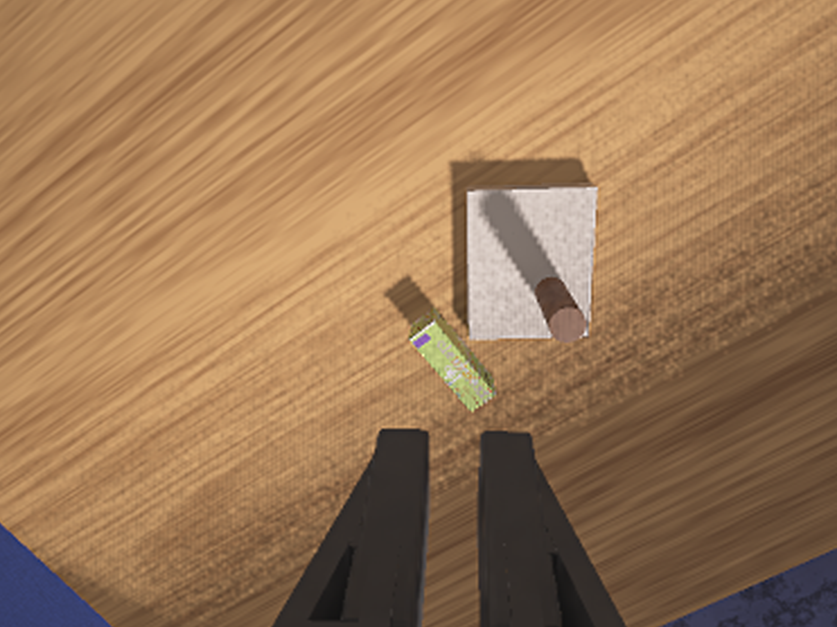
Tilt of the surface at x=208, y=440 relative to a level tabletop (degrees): 0
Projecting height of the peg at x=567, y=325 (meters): 0.060
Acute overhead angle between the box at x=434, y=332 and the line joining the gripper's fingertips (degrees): 51
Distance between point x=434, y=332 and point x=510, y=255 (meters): 0.066
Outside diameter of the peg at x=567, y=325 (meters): 0.019
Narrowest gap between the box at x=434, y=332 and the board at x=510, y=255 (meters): 0.007
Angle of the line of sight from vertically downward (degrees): 19
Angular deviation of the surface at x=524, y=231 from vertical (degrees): 90
